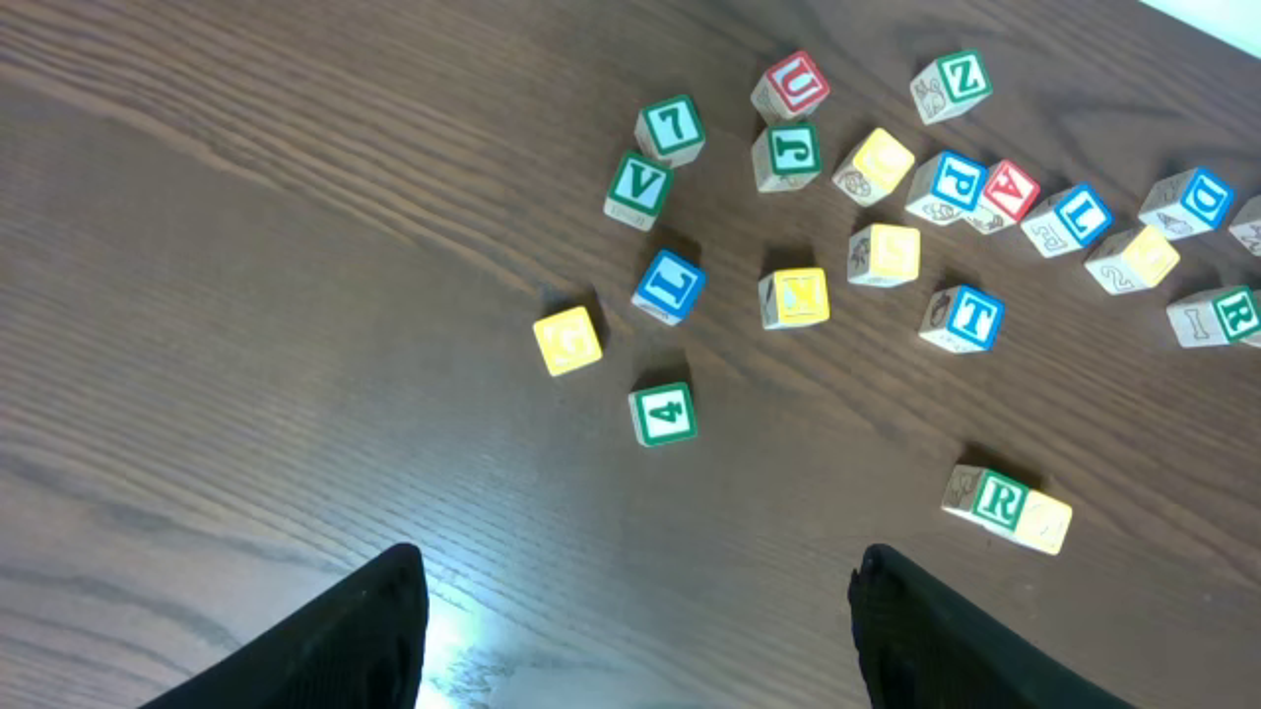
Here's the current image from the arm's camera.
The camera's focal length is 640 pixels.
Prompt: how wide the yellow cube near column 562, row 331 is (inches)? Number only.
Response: 1.2

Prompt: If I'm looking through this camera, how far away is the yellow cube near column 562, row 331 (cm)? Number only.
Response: 34.6

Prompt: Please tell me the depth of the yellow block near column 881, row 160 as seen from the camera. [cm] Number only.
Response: 37.5

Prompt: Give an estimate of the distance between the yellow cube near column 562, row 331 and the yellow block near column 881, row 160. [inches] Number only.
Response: 8.4

